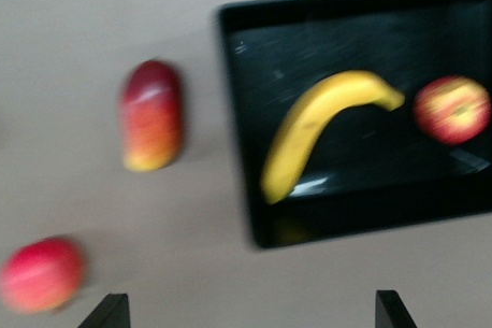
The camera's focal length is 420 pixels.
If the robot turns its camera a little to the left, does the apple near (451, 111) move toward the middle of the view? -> no
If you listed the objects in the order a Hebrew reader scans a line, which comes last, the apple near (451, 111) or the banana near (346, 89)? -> the banana
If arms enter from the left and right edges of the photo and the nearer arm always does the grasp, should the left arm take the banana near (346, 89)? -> no
